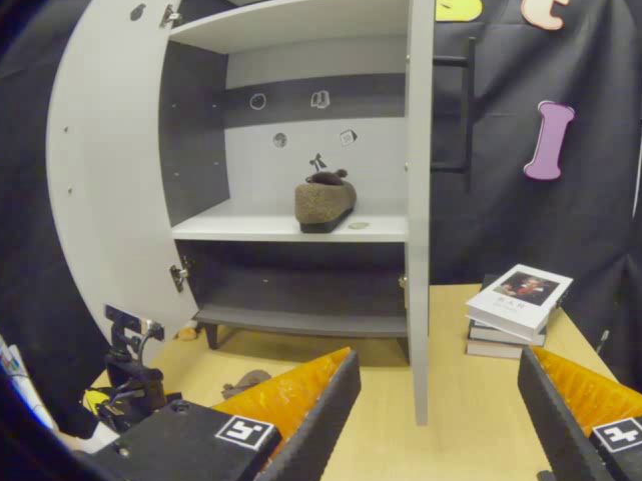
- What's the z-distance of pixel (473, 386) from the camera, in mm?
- 503mm
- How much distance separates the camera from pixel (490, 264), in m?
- 0.954m
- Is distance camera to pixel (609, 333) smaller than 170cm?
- yes
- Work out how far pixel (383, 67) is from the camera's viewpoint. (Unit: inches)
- 25.7in
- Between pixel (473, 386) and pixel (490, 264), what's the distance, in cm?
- 58.4cm
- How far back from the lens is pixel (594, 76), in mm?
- 630mm
